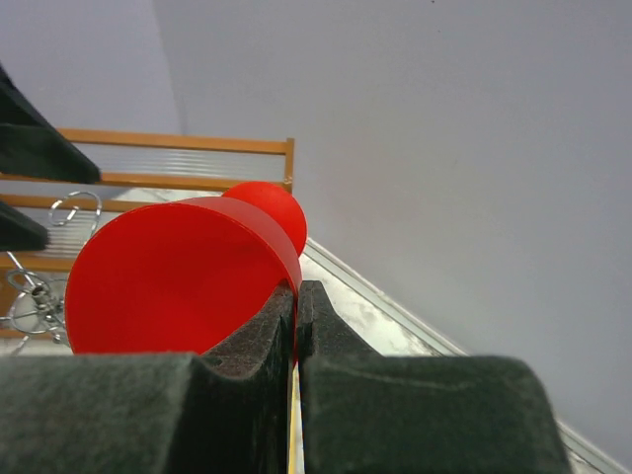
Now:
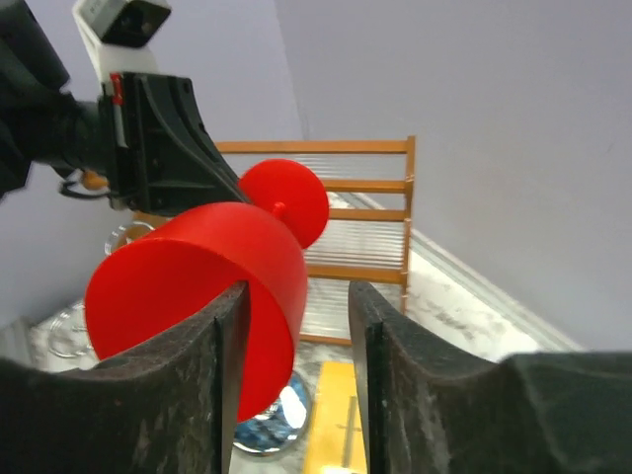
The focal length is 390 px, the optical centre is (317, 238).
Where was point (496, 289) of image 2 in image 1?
[367, 282]
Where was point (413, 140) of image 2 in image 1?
[292, 143]
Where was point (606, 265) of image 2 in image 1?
[453, 259]
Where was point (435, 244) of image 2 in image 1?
[314, 240]
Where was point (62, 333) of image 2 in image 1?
out of view
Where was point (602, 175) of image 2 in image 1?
[450, 183]
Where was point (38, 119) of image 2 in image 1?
moved
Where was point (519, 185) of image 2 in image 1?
[386, 188]
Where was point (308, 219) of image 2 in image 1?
hidden
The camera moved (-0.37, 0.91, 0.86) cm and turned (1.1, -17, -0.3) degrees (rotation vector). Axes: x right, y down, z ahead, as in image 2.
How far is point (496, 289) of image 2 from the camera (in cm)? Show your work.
Same point in image 1: (367, 282)
Lens distortion: small
Corrected for the turn = (367, 282) rotated by (-1.1, 17, 0.3) degrees = (493, 294)
Parallax in y = 294 - 289 = 5 px, too small to triangulate
Depth by eye: about 70.4 cm
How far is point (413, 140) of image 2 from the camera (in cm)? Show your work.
Same point in image 1: (292, 143)
Lens distortion: small
Corrected for the turn = (292, 143) rotated by (-1.1, 17, 0.3) degrees = (410, 149)
Parallax in y = 149 - 140 = 9 px, too small to triangulate
Depth by eye: about 52.1 cm
